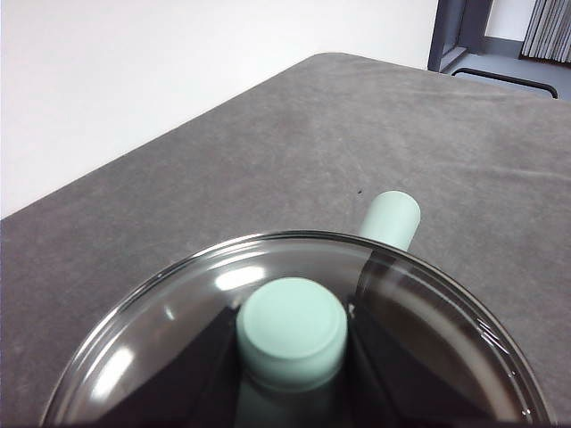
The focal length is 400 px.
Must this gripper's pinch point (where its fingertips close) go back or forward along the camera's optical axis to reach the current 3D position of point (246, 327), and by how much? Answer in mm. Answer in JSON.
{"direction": "back", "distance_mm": 25}

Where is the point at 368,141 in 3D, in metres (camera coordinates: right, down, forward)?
(0.102, -0.097, 0.539)

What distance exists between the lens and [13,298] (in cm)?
35.3

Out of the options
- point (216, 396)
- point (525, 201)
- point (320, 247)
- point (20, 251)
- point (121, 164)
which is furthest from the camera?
point (121, 164)

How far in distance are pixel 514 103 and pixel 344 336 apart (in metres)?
0.634

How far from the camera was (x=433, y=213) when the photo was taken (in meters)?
0.423

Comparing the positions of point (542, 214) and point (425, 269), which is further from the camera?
point (542, 214)

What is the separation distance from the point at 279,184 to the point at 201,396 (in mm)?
403

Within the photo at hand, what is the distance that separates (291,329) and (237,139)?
47.3 centimetres

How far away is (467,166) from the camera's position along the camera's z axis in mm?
487

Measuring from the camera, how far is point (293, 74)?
0.722 m

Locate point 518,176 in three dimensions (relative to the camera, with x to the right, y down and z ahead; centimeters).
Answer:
(26.0, -4.4, 46.9)

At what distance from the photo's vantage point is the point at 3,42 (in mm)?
378

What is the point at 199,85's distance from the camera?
1.940 feet

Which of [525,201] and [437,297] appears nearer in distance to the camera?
[437,297]

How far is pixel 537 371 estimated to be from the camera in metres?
0.290

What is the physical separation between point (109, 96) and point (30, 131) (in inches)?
3.81

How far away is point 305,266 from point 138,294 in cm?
7.6

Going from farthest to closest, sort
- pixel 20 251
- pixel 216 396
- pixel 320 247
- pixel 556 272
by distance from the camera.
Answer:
pixel 20 251
pixel 556 272
pixel 320 247
pixel 216 396

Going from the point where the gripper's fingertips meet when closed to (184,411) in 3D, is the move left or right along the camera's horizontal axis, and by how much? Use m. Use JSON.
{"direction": "left", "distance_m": 0.020}

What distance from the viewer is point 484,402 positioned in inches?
5.60

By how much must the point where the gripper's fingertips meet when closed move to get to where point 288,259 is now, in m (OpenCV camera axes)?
(-0.003, -0.008, 0.075)

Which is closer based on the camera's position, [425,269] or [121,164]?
[425,269]

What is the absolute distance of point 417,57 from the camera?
49.78 inches

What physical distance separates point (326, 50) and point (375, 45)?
22.8 cm

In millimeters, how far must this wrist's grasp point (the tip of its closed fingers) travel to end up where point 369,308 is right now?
67

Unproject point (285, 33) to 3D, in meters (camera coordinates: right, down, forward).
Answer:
(-0.013, -0.315, 0.706)
